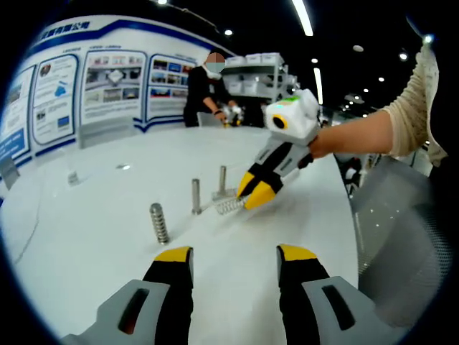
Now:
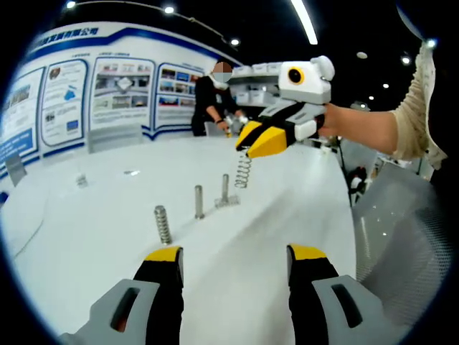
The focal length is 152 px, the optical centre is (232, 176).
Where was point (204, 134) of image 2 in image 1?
[197, 124]
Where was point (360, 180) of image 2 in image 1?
[354, 171]
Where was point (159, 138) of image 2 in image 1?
[151, 130]
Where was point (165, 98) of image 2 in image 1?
[157, 89]
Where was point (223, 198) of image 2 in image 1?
[220, 191]
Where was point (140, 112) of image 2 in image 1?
[131, 104]
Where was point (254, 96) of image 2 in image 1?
[247, 86]
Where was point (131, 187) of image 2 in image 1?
[124, 183]
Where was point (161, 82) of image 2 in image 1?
[153, 73]
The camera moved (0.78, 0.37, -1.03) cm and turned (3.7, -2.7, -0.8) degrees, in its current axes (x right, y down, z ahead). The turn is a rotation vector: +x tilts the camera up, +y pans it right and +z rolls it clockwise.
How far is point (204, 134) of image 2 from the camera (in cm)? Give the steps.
Match in image 1: (197, 124)
Lens distortion: small
With the camera's turn undone = (197, 124) rotated by (-3.7, 2.7, 0.8) degrees = (206, 135)
Shift in x = 206 - 204 = 2 px, too small to triangulate
Estimated depth: about 149.8 cm
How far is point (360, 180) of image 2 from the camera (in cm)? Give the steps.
Match in image 1: (354, 171)
Lens distortion: too large to triangulate
Estimated depth: about 73.7 cm
